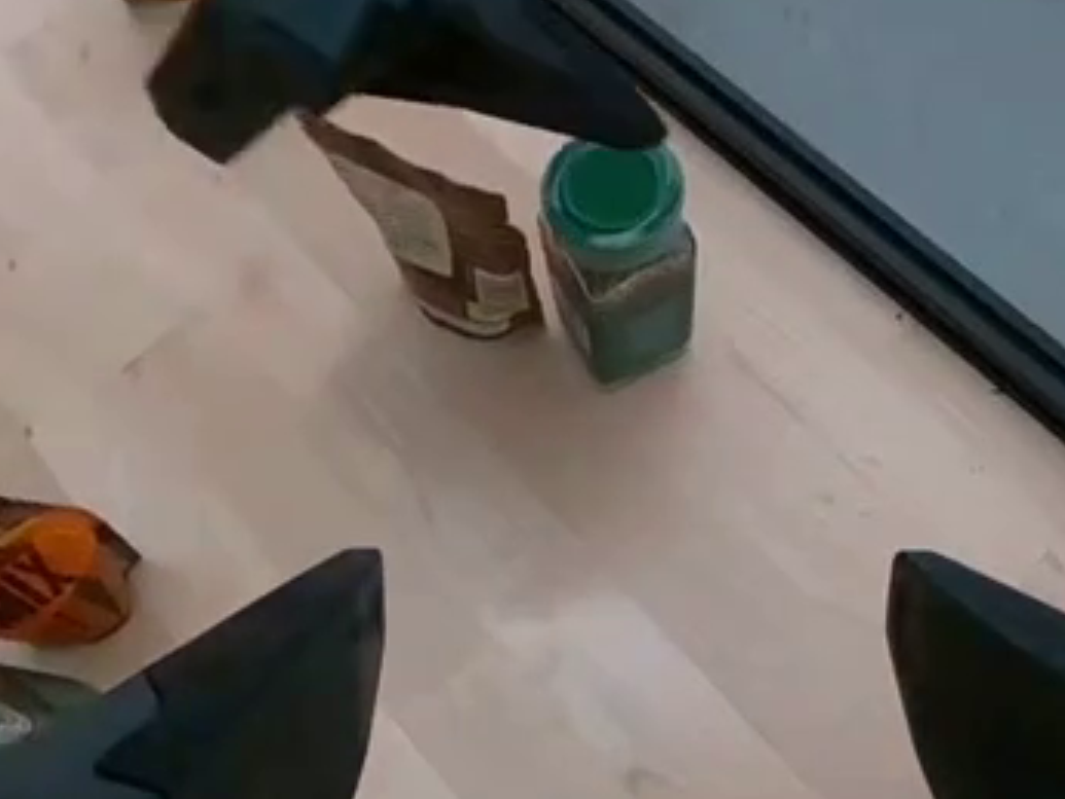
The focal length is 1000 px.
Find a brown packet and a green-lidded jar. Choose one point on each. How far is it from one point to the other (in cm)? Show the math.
Brown packet: at (13, 575), depth: about 34.4 cm
Green-lidded jar: at (615, 226), depth: about 30.5 cm
Gap across the image: about 23.4 cm
Depth gap = 34.4 - 30.5 = 3.9 cm
Total distance = sqrt(gap across the image^2 + depth gap^2) = sqrt(23.4^2 + 3.9^2) = 23.7 cm
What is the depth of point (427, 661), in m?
0.37
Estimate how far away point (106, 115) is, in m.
0.48
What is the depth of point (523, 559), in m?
0.38
